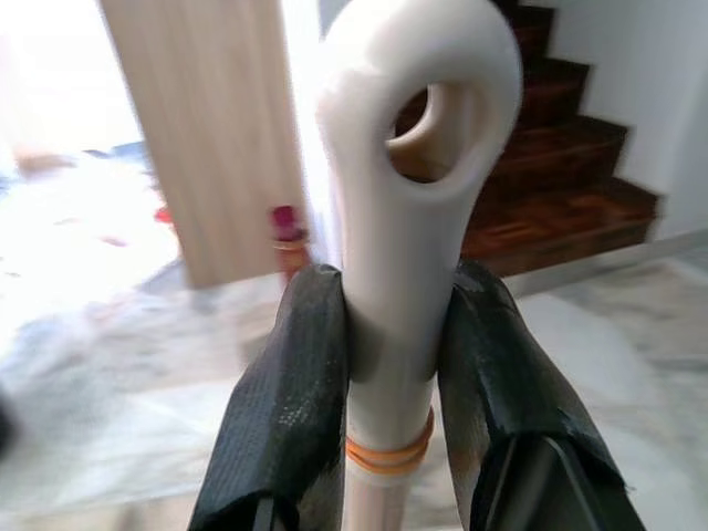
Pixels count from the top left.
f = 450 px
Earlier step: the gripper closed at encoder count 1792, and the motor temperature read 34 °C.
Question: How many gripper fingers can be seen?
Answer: Two

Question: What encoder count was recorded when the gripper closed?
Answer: 1792 counts

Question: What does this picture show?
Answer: A gripper is holding the rounded, holed end of a pale pole inside a building with a staircase.

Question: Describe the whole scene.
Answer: Two dark gripper fingers hold a pale, glossy pole with a rounded end that has a hole through it. Behind it is a light marble-like floor, with dark reddish-brown stairs on the right and a light wooden panel on the left. A bright, washed-out area lies beyond the panel.

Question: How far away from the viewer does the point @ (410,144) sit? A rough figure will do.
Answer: about 68 mm

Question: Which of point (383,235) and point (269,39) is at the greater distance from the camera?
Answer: point (269,39)

